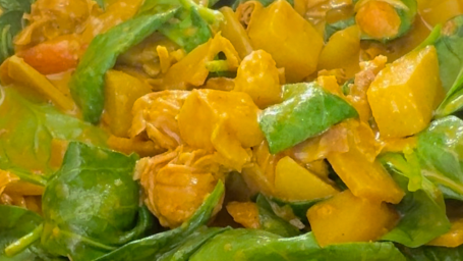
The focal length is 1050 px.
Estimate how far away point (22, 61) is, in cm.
50.8
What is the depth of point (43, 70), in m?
0.519
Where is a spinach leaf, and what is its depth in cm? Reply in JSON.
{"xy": [281, 257], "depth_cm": 39.6}
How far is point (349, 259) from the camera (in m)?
0.395
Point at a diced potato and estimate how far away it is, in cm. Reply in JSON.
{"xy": [406, 94], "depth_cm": 44.0}
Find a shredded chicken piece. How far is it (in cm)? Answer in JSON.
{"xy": [178, 183], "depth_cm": 43.3}
